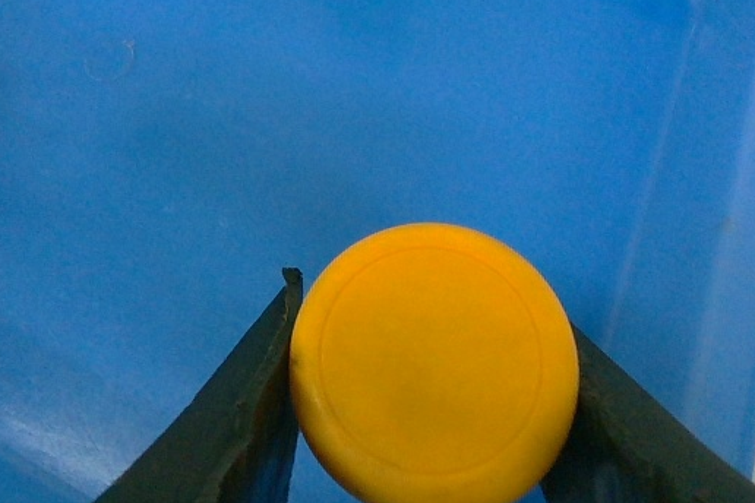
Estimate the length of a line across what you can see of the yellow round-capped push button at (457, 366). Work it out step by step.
True span ≈ 3.7 cm
Endpoints: (291, 366), (577, 366)
Apparent span = 577 − 291 = 286 px
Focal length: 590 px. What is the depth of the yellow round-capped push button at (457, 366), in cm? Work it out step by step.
Distance from the camera = focal length × true span / apparent span = 590 × 3.7 / 286 = 7.6 cm
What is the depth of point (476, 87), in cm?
18.0
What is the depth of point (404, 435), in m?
0.072
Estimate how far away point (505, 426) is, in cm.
7.1
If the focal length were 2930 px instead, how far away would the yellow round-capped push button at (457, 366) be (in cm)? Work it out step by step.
Distance from the camera = focal length × true span / apparent span = 2930 × 3.7 / 286 = 37.9 cm
